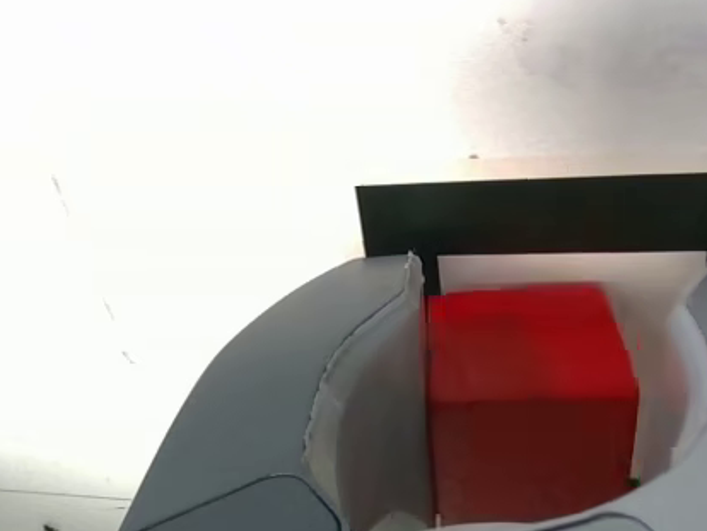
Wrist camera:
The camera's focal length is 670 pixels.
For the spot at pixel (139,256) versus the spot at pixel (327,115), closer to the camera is the spot at pixel (327,115).
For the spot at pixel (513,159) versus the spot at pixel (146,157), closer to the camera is the spot at pixel (513,159).
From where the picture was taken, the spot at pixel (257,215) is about 7 inches away.
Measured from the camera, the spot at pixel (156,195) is 7 inches away.
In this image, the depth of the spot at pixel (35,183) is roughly 7 inches.
